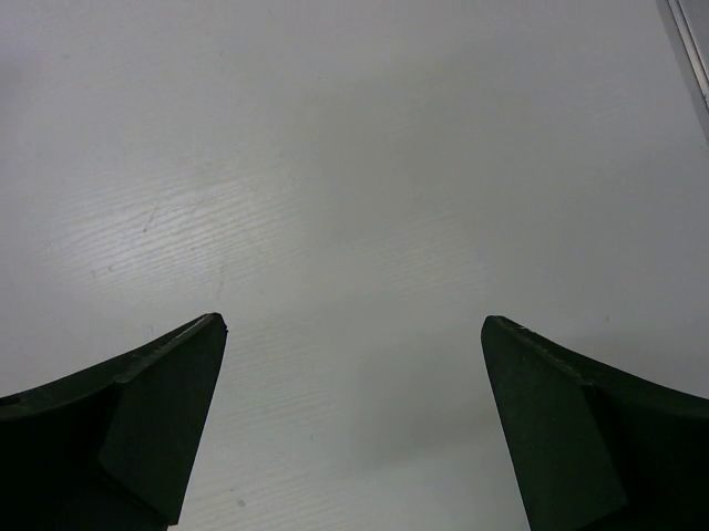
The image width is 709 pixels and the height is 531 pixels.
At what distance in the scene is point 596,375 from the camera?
88mm

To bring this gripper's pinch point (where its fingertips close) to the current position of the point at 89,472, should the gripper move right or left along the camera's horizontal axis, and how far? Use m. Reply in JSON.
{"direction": "left", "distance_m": 0.046}

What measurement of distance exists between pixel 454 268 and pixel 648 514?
0.227 m

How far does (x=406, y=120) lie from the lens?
297 millimetres

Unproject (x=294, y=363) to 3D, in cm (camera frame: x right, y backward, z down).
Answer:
(-3.7, -29.0, 6.6)

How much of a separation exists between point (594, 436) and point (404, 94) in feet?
0.871

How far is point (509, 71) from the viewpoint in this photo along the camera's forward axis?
29.7 centimetres

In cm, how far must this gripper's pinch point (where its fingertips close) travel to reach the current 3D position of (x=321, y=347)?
14.6

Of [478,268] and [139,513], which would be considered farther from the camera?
[478,268]

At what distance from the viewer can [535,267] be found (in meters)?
0.288

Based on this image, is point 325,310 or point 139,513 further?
point 325,310

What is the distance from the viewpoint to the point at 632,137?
0.291m

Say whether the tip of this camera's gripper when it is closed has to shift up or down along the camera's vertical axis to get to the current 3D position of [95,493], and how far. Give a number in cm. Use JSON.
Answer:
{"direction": "down", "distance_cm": 2.1}

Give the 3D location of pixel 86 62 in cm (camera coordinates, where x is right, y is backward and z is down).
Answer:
(-18.9, -30.9, -14.4)

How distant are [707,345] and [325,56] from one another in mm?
319

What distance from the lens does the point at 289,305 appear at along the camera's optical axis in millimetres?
292

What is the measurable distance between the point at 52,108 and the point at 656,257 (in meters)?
0.429

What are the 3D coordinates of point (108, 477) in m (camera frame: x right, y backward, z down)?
(-0.046, -0.082, 0.041)

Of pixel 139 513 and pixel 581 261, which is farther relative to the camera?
pixel 581 261

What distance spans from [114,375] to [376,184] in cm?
22.8

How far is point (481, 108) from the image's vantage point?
0.296m

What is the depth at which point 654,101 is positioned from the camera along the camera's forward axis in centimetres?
29.2

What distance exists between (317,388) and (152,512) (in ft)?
0.633

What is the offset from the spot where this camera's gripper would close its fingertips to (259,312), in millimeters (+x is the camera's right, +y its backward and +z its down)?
(-61, -144, 12)

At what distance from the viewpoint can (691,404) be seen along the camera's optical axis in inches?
2.79
